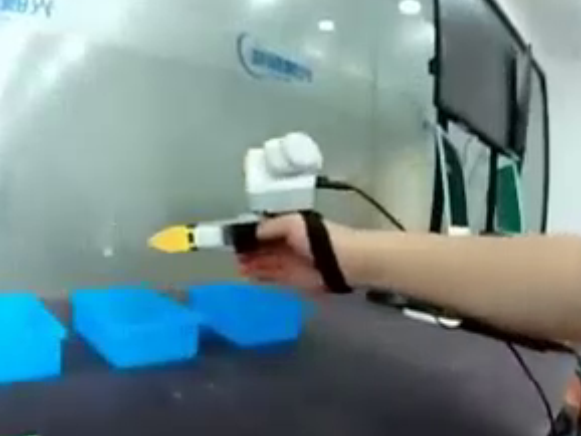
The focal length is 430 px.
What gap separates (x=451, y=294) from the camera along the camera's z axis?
0.36 metres

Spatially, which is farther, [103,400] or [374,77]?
[374,77]

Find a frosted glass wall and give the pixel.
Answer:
(93, 105)

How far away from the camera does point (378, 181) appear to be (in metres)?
1.32

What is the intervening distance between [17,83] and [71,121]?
120mm

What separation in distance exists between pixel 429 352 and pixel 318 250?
32.8 cm

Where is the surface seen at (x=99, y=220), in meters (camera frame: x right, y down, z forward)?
(-0.338, -0.001, 0.707)

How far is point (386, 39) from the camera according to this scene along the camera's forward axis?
1.32 metres

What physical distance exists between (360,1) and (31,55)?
3.270 feet

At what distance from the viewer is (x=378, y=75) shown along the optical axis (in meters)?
1.29

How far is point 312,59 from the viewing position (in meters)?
1.07

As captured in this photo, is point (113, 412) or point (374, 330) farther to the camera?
point (374, 330)

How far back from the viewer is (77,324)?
1.592 ft

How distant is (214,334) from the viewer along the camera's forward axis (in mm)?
575

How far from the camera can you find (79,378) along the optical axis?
36.5cm

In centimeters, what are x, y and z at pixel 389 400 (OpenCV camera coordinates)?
(11.4, 18.9, 42.2)

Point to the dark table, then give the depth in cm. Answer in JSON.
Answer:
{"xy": [153, 416], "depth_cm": 32.3}

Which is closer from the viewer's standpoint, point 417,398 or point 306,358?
point 417,398

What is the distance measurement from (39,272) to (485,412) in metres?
0.71
